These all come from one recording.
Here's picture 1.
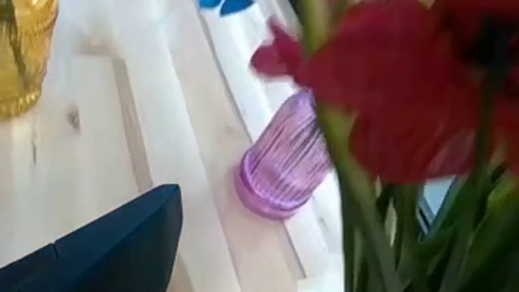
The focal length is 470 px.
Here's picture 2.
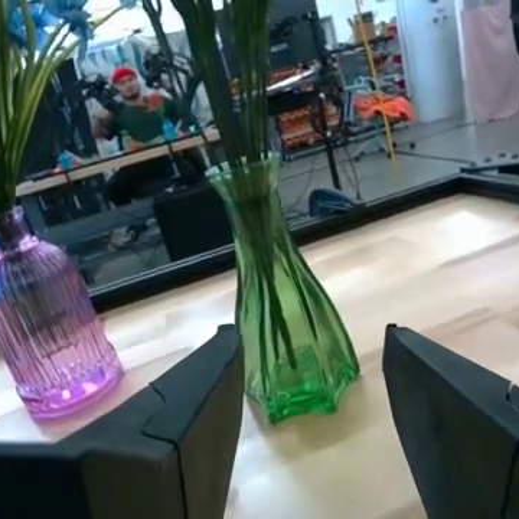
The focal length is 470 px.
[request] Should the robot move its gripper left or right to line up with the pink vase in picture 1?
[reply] left
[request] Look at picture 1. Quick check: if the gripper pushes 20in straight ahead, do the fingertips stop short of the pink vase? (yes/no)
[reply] no
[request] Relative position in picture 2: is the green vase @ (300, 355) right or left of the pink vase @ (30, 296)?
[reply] right
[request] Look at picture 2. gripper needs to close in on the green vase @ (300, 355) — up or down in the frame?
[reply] down
